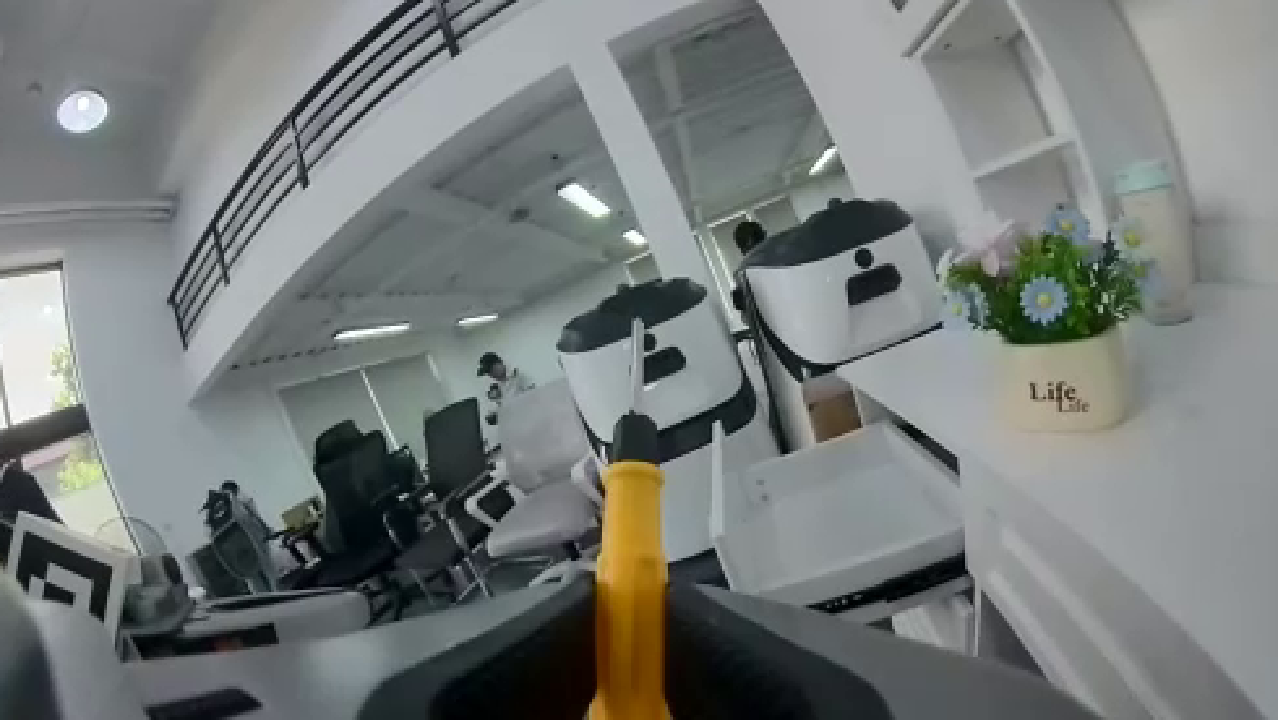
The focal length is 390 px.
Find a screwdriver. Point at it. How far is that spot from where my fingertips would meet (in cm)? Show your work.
Where the fingertips would meet: at (611, 581), depth ≈ 10.7 cm
Screwdriver: at (627, 614), depth ≈ 10.1 cm
Forward = object depth - fingertip depth = 10.1 - 10.7 = -0.6 cm
Right of the fingertips ≈ 0.5 cm
Down from the fingertips ≈ 0.7 cm
Distance = √(forward² + right² + down²) = √((-0.6)² + 0.5² + 0.7²) = 1.0 cm
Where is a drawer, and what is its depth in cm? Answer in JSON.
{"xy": [843, 504], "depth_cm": 62.0}
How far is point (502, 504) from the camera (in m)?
1.773
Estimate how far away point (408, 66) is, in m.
1.950
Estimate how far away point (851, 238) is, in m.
0.953
